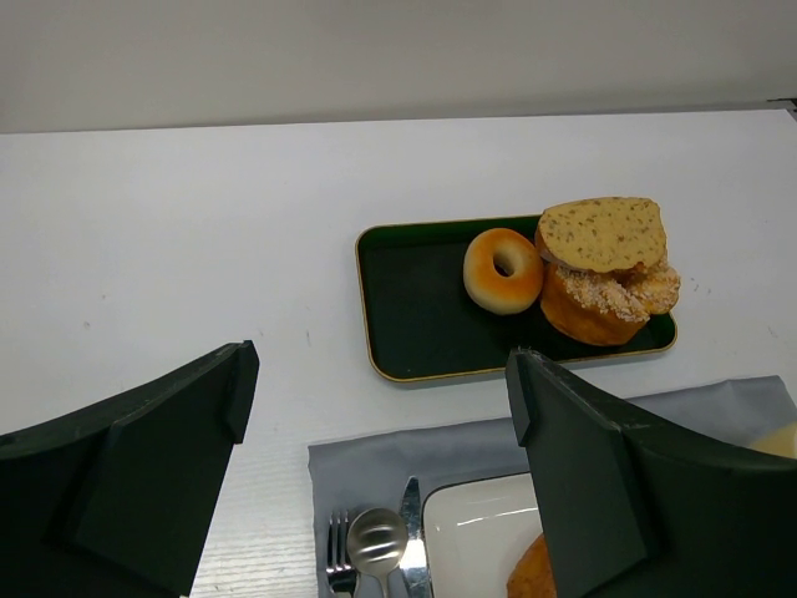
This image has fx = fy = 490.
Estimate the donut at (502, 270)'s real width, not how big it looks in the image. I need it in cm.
7.9

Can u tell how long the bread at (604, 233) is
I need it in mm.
115

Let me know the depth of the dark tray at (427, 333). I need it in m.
0.490

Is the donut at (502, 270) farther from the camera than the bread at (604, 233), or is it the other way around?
donut

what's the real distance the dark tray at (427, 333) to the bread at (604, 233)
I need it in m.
0.188

